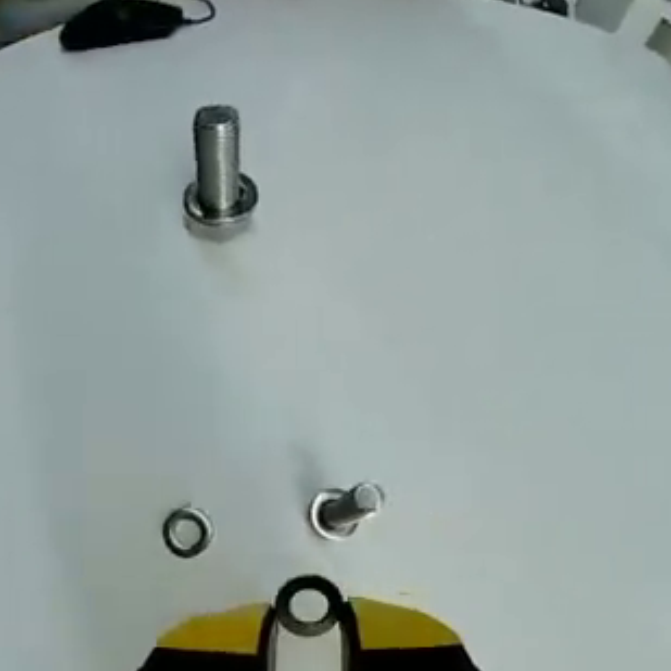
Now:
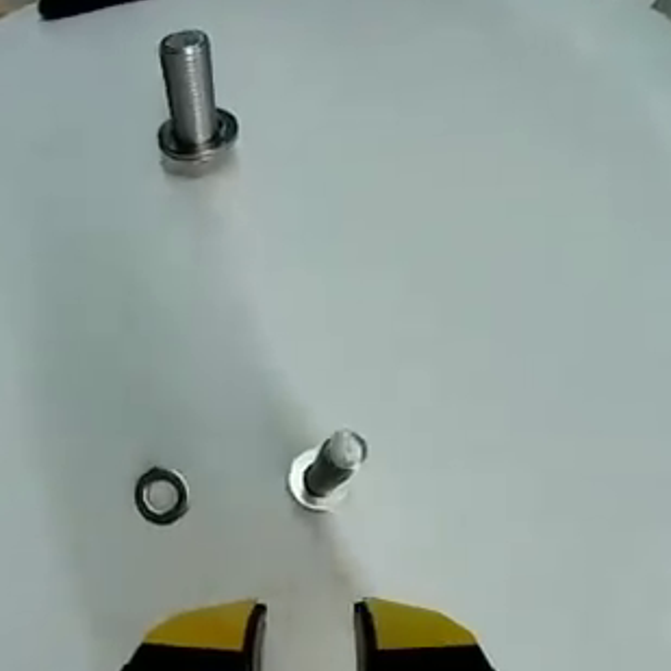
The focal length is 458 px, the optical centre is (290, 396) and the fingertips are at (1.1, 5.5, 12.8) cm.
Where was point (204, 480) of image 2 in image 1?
[225, 517]
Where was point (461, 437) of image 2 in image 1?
[465, 478]
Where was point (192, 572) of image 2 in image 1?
[214, 596]
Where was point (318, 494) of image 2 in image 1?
[334, 526]
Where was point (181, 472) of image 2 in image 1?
[204, 512]
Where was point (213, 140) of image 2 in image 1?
[235, 207]
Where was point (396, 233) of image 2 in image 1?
[403, 295]
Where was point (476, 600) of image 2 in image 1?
[472, 619]
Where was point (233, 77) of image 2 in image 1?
[252, 136]
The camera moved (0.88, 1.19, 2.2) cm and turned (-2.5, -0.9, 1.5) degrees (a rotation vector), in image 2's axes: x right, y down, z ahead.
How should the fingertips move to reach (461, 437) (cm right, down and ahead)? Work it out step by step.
Same point in image 1: (465, 478)
Lens distortion: too large to triangulate
Depth by eye ≈ 16.0 cm
Right of the camera ≈ 6.3 cm
Down from the camera ≈ 1.5 cm
From the fingertips = (right, down, depth) − fingertips = (6.3, 1.5, 16.0) − (1.1, 5.5, 12.8) = (5.2, -4.0, 3.2) cm
Between the fingers? no
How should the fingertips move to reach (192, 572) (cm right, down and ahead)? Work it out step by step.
Same point in image 1: (214, 596)
Lens distortion: large, but it mostly cancels out here
Corrected for the turn = (214, 596) rotated by (2.5, 0.9, -1.5) degrees = (228, 574)
Shift in x = 228 − 192 = 36 px
Pixels from centre = 228 − 290 = -62 px
Depth = (focal length × move right − pixels from centre × move ahead) ÷ shift = (458 × 0.88 − (-62) × 2.2) ÷ 36 = (403.04 − (-136.4)) ÷ 36 = 539.44 ÷ 36 = 15.0 cm
Right of the camera ≈ -3.5 cm
Down from the camera ≈ 6.2 cm
From the fingertips = (right, down, depth) − fingertips = (-3.5, 6.2, 15.0) − (1.1, 5.5, 12.8) = (-4.6, 0.7, 2.2) cm
Between the fingers? no
